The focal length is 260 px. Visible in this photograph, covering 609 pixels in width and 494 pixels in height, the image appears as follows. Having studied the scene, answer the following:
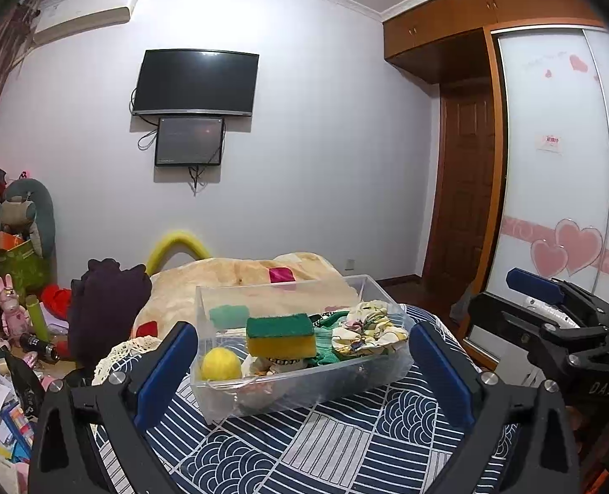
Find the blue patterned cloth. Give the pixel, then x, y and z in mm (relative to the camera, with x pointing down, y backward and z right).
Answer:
(325,448), at (199, -194, 21)

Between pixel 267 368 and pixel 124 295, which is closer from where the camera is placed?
pixel 267 368

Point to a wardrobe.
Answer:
[562, 157]

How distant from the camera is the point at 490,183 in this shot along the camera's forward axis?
1586mm

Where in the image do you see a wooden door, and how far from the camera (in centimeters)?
(462, 182), 185.4 centimeters

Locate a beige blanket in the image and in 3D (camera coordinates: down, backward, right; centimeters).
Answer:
[245,274], at (8.8, -81.3, -19.0)

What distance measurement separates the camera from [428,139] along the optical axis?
2.08 metres

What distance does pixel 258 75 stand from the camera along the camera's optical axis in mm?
1340

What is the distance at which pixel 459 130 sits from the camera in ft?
5.93

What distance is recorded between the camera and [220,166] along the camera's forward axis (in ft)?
4.69

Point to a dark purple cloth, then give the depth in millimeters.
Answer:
(104, 299), 552 millimeters

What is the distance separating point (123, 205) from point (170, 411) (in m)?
1.44

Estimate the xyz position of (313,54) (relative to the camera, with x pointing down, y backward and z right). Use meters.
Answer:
(-1.358, -1.431, 0.061)

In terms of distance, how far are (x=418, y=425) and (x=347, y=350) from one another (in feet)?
0.44

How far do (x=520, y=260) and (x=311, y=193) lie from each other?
137.8cm

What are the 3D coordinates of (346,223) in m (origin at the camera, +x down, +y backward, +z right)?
(-0.183, -1.924, 0.318)

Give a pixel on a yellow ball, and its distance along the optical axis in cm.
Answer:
(220, 366), 21.5 cm

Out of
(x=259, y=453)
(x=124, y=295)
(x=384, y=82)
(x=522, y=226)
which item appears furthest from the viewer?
(x=384, y=82)

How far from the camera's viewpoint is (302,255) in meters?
1.01

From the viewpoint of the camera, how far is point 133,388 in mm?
59

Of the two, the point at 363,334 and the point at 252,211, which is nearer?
the point at 363,334

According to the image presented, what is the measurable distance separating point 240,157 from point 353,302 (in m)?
1.33

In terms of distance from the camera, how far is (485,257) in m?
1.15
